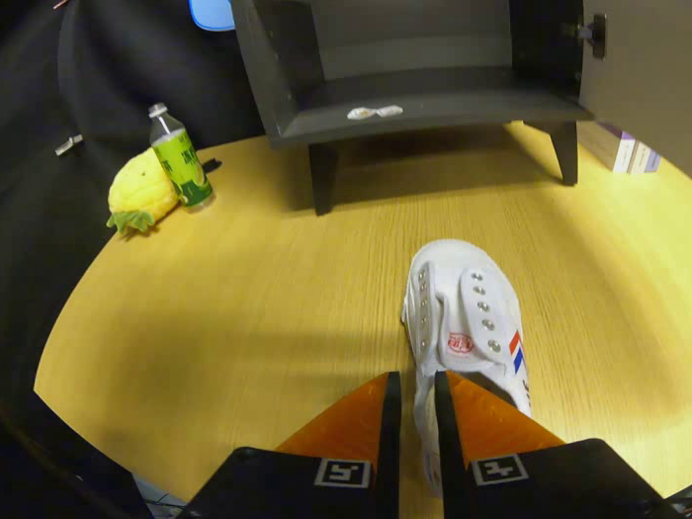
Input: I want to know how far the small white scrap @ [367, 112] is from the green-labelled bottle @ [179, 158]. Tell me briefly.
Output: Close to 12.1 in.
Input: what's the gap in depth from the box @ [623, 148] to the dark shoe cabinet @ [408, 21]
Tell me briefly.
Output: Close to 4.2 in.
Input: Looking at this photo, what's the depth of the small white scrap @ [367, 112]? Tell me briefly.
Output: Estimated at 12.2 in.
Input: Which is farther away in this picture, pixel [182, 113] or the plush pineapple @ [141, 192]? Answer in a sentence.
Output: Pixel [182, 113] is the more distant one.
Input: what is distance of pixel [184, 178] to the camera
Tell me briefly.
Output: Maybe 17.9 in.
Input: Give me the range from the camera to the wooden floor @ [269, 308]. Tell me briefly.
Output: 11.7 in, roughly.
